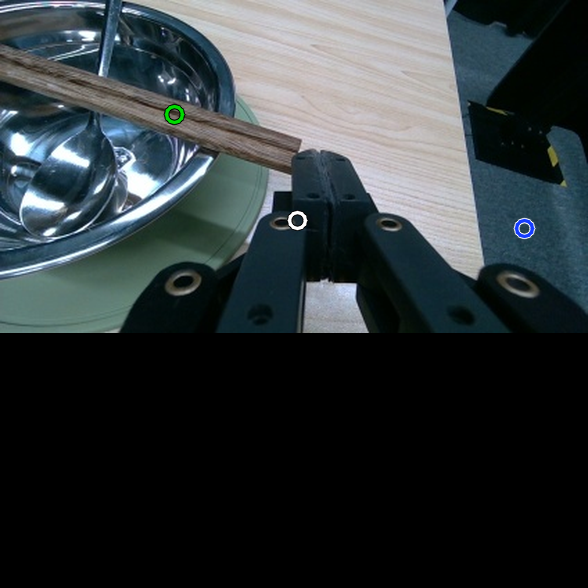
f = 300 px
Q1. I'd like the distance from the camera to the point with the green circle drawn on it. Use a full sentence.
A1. The camera depth at the point with the green circle drawn on it is 10.5 centimetres.

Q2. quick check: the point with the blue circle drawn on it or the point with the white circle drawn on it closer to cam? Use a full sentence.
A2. Out of the point with the blue circle drawn on it and the point with the white circle drawn on it, closest to the camera is the point with the white circle drawn on it.

